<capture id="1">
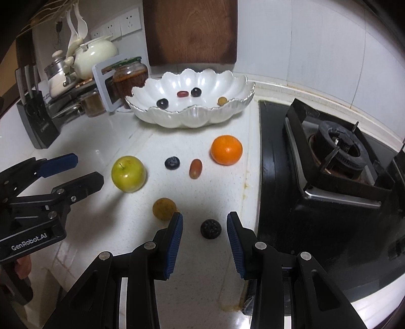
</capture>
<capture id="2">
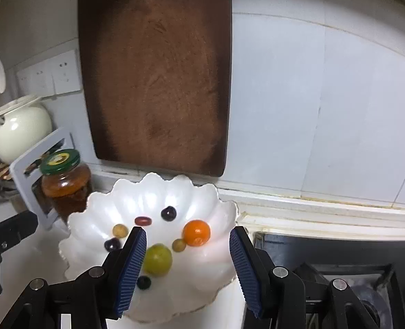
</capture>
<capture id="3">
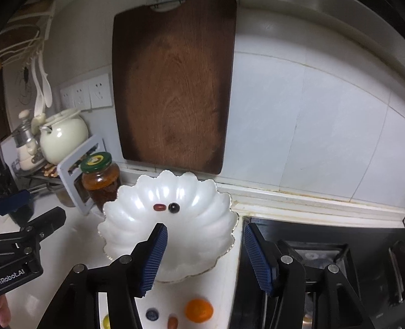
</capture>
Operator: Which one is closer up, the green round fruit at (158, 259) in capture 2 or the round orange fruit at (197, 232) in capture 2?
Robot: It looks like the green round fruit is nearer.
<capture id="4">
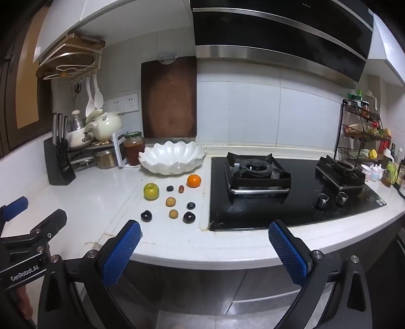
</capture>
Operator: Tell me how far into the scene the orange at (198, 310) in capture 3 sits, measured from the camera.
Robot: Maybe 18.6 cm.
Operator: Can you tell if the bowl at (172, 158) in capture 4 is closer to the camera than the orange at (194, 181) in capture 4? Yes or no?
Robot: No
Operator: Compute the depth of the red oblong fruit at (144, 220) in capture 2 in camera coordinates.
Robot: The depth is 36.9 cm.
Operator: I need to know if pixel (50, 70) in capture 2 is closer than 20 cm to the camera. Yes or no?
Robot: No
